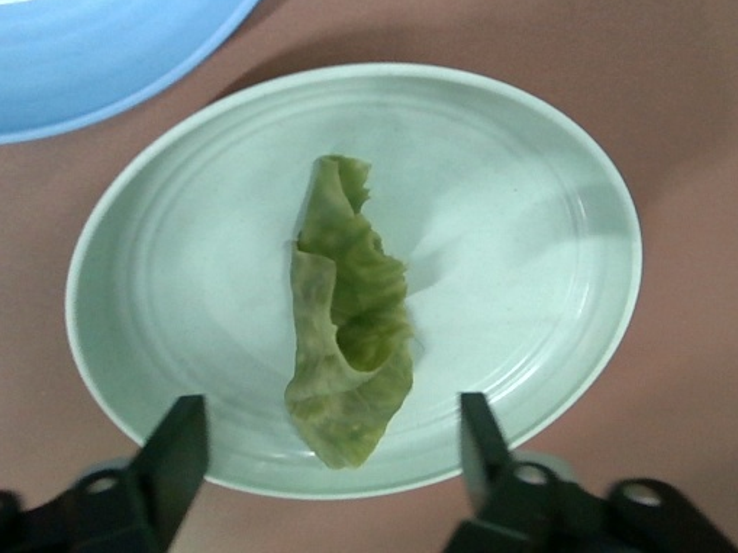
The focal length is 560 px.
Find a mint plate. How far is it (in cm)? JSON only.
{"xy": [542, 205], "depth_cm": 18.7}
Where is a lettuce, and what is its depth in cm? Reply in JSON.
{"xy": [347, 314], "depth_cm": 19.3}
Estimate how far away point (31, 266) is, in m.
0.19
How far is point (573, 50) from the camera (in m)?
0.18
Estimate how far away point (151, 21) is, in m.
0.14
